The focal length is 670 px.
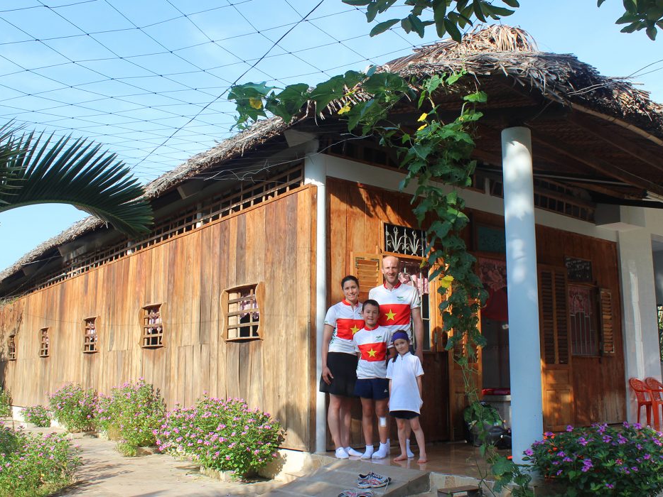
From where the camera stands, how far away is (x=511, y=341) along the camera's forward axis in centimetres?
499

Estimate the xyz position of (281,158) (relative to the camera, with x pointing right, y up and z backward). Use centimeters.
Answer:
(-49, 90, -668)

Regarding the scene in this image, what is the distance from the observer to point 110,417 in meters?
9.08

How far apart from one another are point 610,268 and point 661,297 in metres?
4.68

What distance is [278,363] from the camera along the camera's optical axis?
638cm

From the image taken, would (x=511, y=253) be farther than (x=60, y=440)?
No

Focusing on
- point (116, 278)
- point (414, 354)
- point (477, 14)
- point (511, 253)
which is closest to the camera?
point (477, 14)

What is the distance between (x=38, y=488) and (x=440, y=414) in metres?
3.80

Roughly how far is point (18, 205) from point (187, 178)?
252cm

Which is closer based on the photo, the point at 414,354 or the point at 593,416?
the point at 414,354

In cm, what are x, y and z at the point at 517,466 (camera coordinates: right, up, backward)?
(127, -149, -455)

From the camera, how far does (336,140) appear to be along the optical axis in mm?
6274

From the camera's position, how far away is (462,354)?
6.44 meters

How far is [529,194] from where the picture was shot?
16.8ft

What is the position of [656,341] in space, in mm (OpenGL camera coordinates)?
(4622, -1330, -9448)

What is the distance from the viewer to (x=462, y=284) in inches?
194

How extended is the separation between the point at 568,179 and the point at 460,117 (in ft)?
9.48

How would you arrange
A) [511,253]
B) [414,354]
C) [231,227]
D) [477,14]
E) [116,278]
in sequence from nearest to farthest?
[477,14]
[511,253]
[414,354]
[231,227]
[116,278]

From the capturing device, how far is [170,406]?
828 centimetres

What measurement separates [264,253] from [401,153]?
1696mm

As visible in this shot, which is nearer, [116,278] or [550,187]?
[550,187]

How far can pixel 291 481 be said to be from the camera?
5.78m

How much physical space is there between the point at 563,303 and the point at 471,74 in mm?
4342
